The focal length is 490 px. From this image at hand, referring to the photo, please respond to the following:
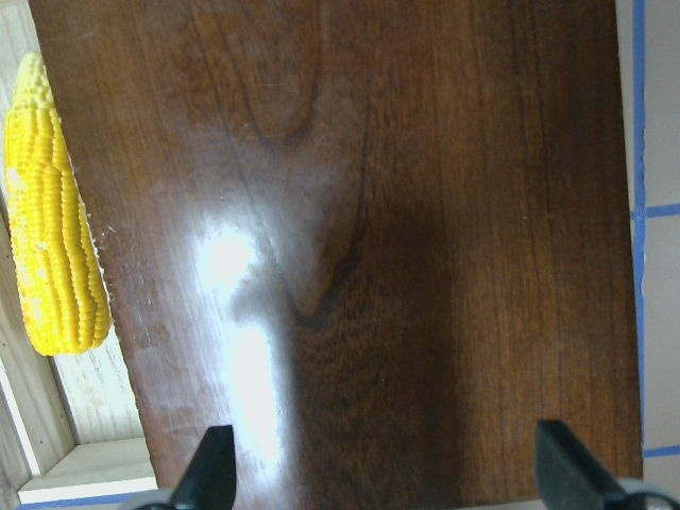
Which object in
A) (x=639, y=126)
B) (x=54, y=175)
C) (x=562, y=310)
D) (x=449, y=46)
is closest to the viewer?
(x=449, y=46)

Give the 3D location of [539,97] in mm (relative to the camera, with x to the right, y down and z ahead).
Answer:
(88, -72, 221)

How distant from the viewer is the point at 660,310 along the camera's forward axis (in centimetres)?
46.2

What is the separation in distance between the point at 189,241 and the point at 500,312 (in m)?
0.156

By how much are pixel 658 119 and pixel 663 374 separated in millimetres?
241

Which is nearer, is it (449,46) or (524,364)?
(449,46)

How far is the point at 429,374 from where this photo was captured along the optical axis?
250 mm

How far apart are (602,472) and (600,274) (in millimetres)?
146

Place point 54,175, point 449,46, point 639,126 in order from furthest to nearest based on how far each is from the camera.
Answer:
point 639,126 > point 54,175 > point 449,46

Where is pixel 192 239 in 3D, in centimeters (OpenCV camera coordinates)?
(-7.2, -0.8, 23.7)

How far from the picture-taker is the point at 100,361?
1.156ft

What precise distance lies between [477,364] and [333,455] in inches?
3.53

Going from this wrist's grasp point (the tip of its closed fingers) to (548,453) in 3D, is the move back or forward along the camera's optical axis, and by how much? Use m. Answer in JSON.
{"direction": "back", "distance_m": 0.025}

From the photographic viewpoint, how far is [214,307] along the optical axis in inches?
9.62

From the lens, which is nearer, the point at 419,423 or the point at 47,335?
the point at 419,423

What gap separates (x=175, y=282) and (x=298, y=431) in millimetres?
100

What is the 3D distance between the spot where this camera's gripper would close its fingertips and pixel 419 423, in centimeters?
10.4

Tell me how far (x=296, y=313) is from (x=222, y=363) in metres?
0.047

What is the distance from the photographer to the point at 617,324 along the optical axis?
24.4 cm

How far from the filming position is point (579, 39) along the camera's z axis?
0.708 ft

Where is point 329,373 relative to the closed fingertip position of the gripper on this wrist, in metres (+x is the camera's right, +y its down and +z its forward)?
(-0.019, 0.002, 0.090)

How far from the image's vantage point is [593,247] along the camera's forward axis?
236 millimetres

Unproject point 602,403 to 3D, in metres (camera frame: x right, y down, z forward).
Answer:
(0.134, 0.075, 0.253)

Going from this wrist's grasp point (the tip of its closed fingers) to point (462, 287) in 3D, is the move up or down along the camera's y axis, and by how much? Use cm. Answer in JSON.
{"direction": "up", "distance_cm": 4.3}

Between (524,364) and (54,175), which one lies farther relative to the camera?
(54,175)

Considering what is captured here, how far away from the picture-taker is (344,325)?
24.5 centimetres

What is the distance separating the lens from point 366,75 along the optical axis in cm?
22.1
